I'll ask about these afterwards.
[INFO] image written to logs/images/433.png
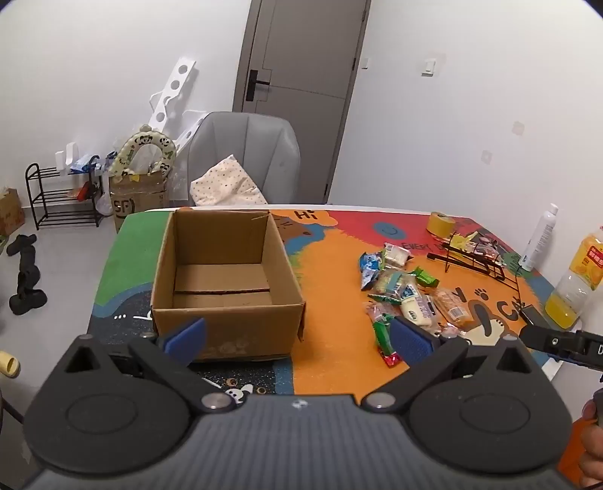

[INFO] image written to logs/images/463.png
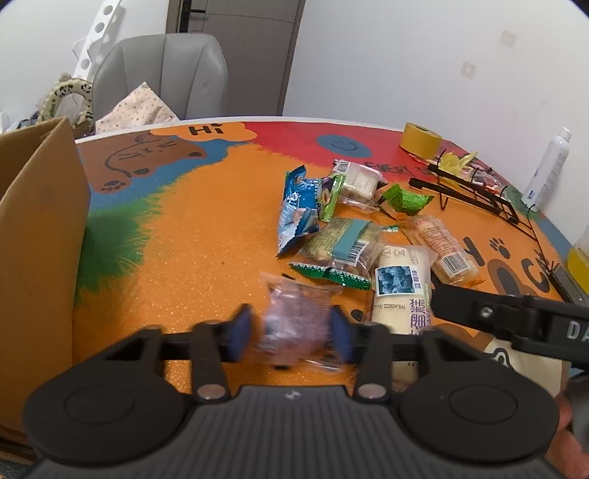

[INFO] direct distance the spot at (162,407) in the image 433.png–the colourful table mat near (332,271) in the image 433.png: 473mm
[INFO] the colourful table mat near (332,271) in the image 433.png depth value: 516mm
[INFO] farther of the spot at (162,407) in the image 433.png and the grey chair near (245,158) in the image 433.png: the grey chair near (245,158) in the image 433.png
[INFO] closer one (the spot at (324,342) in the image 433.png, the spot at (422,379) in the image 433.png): the spot at (422,379) in the image 433.png
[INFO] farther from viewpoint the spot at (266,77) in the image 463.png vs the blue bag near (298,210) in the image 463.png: the spot at (266,77) in the image 463.png
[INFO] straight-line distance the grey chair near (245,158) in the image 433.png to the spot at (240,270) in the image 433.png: 845mm
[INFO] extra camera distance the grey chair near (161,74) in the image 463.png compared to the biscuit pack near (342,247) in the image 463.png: 549mm
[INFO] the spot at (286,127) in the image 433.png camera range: 1137mm
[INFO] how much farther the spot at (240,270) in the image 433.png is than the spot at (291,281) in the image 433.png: 132mm
